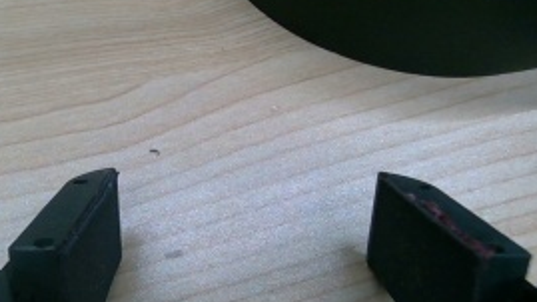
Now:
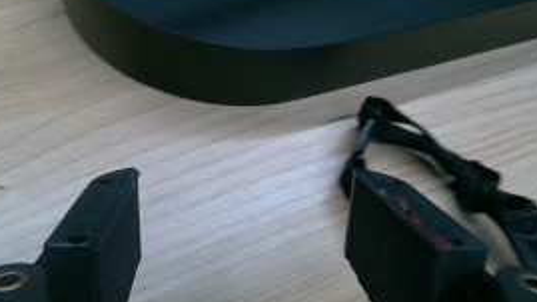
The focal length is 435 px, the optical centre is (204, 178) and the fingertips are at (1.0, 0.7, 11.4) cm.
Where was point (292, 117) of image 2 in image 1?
[507, 93]
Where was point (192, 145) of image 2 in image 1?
[379, 119]
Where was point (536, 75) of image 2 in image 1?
out of view
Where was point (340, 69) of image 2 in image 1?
out of view
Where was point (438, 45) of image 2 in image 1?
out of view
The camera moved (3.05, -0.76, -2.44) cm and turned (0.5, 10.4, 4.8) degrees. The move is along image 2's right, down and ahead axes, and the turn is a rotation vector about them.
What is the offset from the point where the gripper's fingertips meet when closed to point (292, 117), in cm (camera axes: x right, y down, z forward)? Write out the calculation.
Same point in image 1: (507, 93)
Lens distortion: small
With the camera's turn undone = (507, 93) rotated by (-0.5, -10.4, -4.8) degrees = (395, 86)
Shift in x = 395 - 292 = 103 px
Pixels from centre = 395 - 204 = 191 px
Depth = (focal length * move right - pixels from centre * move ahead) / shift = (435 * 3.05 - 191 * (-2.44)) / 103 = (1326.75 - (-466.04)) / 103 = 1792.79 / 103 = 17.4 cm
Right of the camera = (x - centre x) * depth / focal length = (292 - 204) * 17.4 / 435 = 3.5 cm
Down from the camera = (y - centre y) * depth / focal length = (117 - 178) * 17.4 / 435 = -2.4 cm
Offset = (right, down, depth) - fingertips = (3.5, -2.4, 17.4) - (1.0, 0.7, 11.4) = (2.5, -3.1, 6.0) cm
Is that point where the fingertips would close? no
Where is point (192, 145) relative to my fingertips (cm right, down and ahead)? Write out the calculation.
Same point in image 1: (379, 119)
Lens distortion: small
With the camera's turn undone = (379, 119) rotated by (-0.5, -10.4, -4.8) degrees = (288, 115)
Shift in x = 288 - 192 = 96 px
Pixels from centre = 288 - 204 = 84 px
Depth = (focal length * move right - pixels from centre * move ahead) / shift = (435 * 3.05 - 84 * (-2.44)) / 96 = (1326.75 - (-204.96)) / 96 = 1531.71 / 96 = 16.0 cm
Right of the camera = (x - centre x) * depth / focal length = (192 - 204) * 16.0 / 435 = -0.4 cm
Down from the camera = (y - centre y) * depth / focal length = (145 - 178) * 16.0 / 435 = -1.2 cm
Offset = (right, down, depth) - fingertips = (-0.4, -1.2, 16.0) - (1.0, 0.7, 11.4) = (-1.4, -1.9, 4.6) cm
Is that point where the fingertips would close? no
